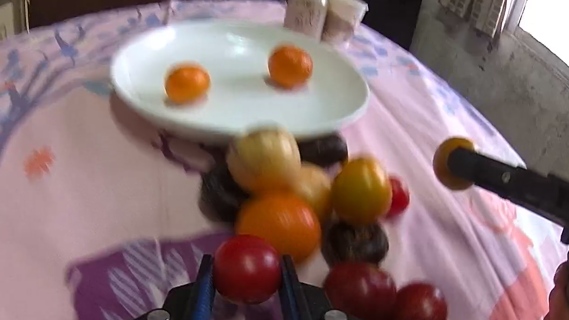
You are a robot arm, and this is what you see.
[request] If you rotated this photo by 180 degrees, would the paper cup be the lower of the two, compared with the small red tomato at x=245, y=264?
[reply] yes
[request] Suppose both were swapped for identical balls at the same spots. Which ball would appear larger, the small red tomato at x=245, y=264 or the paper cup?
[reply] the small red tomato
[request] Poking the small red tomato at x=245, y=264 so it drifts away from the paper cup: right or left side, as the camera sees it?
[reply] right
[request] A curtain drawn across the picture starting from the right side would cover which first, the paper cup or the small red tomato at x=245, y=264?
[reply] the paper cup
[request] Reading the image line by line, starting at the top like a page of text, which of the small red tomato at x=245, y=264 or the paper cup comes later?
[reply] the small red tomato
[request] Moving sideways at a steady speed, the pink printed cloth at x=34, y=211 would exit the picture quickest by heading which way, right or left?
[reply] left
